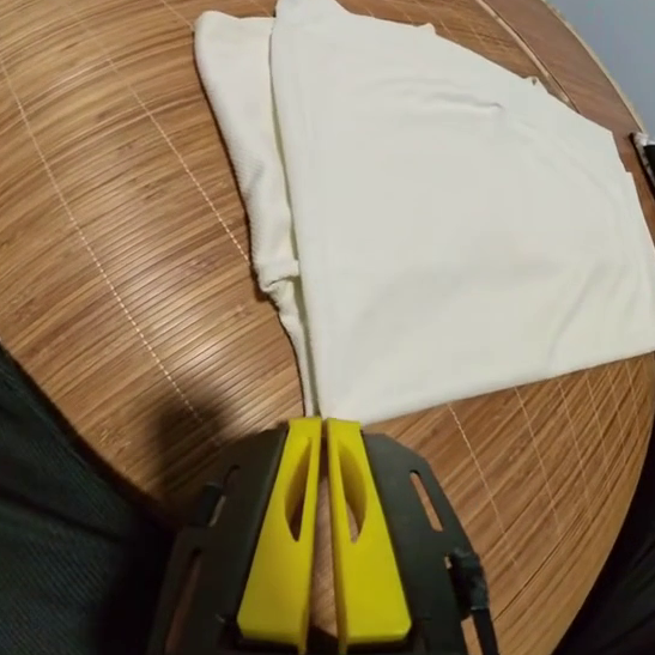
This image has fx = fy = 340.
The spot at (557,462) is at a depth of 24.7 cm.
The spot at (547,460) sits 24.2 cm from the camera.
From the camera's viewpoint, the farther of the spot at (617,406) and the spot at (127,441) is the spot at (617,406).
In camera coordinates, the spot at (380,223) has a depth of 19.5 cm.
